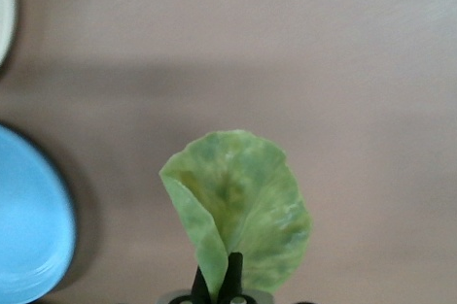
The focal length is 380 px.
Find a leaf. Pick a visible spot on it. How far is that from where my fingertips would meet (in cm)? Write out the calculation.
Where the fingertips would meet: pixel (221, 270), depth ≈ 16.4 cm
Leaf: pixel (242, 199), depth ≈ 15.6 cm
Ahead = object depth - fingertip depth = 15.6 - 16.4 = -0.8 cm
Right of the fingertips ≈ 0.9 cm
Down from the fingertips ≈ -3.2 cm
Distance = √(ahead² + right² + down²) = √((-0.8)² + 0.9² + (-3.2)²) = 3.4 cm
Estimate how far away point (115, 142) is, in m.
0.340
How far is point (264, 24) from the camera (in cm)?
29.8
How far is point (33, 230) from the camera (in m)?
0.370
